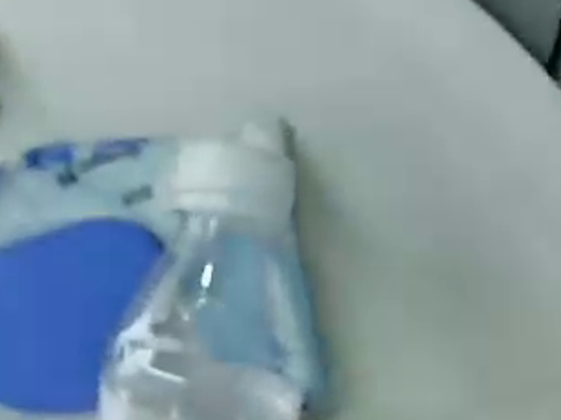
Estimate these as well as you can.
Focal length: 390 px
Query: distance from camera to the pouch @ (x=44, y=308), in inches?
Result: approx. 5 inches
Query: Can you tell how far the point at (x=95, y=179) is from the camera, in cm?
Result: approx. 13 centimetres
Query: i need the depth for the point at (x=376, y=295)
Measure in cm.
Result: approx. 14 centimetres
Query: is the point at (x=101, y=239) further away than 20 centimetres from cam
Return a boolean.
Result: false
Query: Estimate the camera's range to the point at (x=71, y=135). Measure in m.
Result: approx. 0.15 metres
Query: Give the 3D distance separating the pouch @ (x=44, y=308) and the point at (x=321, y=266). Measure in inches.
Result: approx. 4 inches
